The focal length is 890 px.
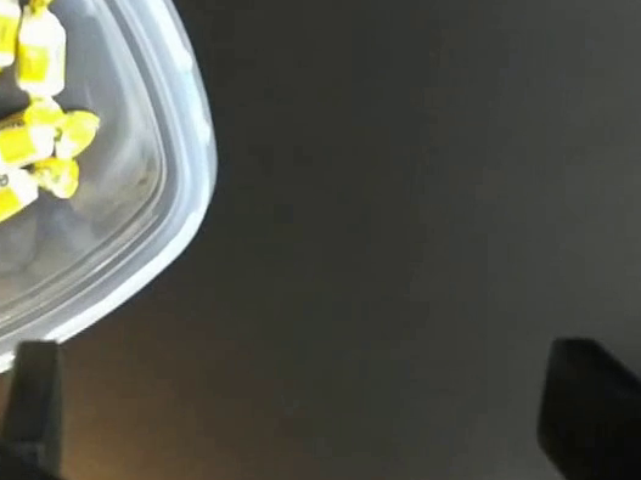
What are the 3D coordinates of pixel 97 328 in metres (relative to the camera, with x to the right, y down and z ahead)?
(-0.094, 0.037, 0.367)

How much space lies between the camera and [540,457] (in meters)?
0.511

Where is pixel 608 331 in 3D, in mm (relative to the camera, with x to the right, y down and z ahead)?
(135, 45, 464)

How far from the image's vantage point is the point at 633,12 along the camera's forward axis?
0.371m

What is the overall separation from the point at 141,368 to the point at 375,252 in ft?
0.371

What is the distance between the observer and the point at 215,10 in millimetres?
312

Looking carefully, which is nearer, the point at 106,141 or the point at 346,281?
the point at 106,141

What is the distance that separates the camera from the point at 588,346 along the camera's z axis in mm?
161

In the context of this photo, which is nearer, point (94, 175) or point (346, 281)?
point (94, 175)

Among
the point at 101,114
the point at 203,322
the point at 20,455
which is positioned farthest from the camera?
the point at 203,322

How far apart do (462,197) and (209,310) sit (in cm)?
11.5

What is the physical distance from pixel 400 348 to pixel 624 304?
10.9 cm

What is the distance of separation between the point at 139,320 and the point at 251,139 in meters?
0.092

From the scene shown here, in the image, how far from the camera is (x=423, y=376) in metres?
0.446

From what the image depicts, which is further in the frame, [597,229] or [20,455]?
[597,229]

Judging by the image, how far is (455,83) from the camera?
0.361m

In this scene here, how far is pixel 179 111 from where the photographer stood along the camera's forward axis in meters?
0.316

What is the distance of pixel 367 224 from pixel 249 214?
52 millimetres

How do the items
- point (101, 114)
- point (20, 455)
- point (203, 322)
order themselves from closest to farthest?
point (20, 455)
point (101, 114)
point (203, 322)

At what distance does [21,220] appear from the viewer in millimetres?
321

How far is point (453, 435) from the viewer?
47.8 cm

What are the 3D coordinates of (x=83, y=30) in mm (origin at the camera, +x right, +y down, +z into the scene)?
(-79, -71, 295)

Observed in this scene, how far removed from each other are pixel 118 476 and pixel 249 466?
6.7 cm
